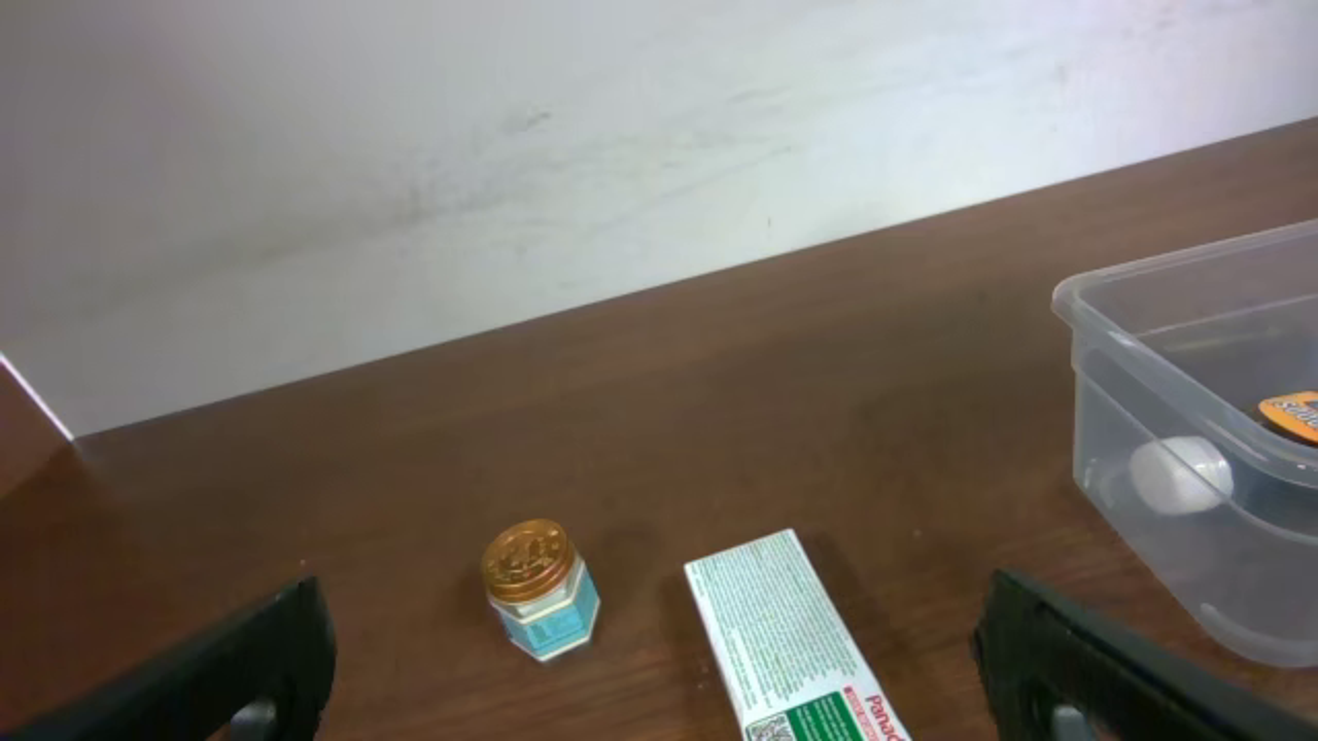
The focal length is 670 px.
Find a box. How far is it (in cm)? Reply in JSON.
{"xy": [808, 696], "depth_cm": 22.1}
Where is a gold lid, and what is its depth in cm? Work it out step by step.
Location: (528, 558)
Endpoints: (486, 581), (569, 540)
Apparent size = √((569 - 486)² + (581 - 540)²) = 93 px
Real size ≈ 3.8 cm
Distance from the camera = focal length × real size / apparent size = 670 × 3.8 / 93 = 27.4 cm
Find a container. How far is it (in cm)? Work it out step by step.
Location: (1191, 320)
Endpoints: (1185, 252), (1185, 608)
Apparent size = 608 - 252 = 356 px
Real size ≈ 14.0 cm
Distance from the camera = focal length × real size / apparent size = 670 × 14.0 / 356 = 26.3 cm
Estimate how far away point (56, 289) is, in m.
0.571
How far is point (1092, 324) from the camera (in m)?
0.253
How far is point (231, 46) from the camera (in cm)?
49.3
